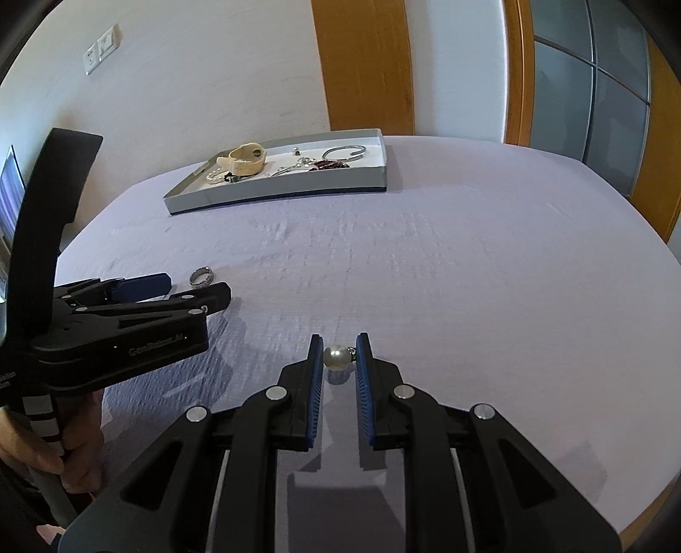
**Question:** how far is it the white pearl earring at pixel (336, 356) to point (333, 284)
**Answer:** 6.8 centimetres

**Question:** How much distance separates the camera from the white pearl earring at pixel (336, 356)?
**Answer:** 11.9 centimetres

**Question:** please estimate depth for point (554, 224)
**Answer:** 20.1 centimetres

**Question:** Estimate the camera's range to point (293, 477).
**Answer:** 9.3 centimetres

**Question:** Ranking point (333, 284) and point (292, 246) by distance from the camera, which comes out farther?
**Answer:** point (292, 246)

